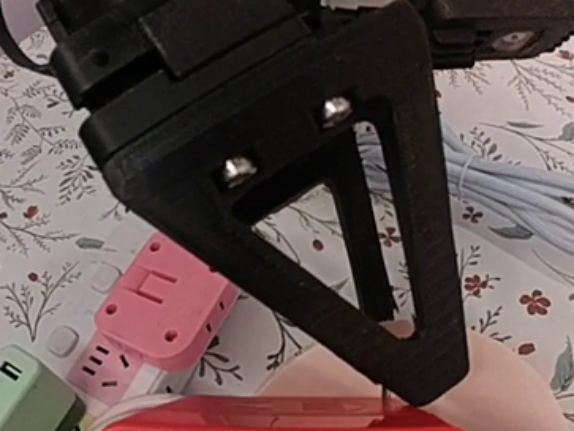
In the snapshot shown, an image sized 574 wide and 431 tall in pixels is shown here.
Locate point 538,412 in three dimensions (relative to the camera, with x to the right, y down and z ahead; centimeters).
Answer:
(6.8, 5.2, 12.7)

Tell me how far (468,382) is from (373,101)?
7.8cm

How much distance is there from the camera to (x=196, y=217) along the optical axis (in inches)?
3.89

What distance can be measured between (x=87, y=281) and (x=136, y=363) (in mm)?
92

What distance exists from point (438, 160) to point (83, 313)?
25.7 cm

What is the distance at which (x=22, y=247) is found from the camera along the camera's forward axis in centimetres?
33.9

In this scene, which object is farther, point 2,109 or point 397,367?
point 2,109

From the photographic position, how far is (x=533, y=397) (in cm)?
12.8

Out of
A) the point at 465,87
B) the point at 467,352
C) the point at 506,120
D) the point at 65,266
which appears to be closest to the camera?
the point at 467,352

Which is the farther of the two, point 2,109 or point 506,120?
point 2,109

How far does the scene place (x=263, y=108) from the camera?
9.5cm

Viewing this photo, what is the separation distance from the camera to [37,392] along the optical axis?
199mm

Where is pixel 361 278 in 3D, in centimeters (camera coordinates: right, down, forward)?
(2.4, 2.1, 17.5)

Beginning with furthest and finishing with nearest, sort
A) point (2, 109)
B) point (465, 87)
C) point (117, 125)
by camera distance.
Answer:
point (2, 109) → point (465, 87) → point (117, 125)

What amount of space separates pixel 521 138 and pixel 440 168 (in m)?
0.285

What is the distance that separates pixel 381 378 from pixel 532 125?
1.010 feet

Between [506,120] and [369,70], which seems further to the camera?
[506,120]

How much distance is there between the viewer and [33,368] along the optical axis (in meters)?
0.199

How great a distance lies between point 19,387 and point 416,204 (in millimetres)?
175

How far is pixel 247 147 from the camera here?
9.9 centimetres

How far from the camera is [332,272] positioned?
30.1 centimetres

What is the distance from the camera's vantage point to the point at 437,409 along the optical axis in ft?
0.428

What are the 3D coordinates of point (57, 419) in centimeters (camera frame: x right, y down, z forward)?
(-10.2, 8.9, 21.2)
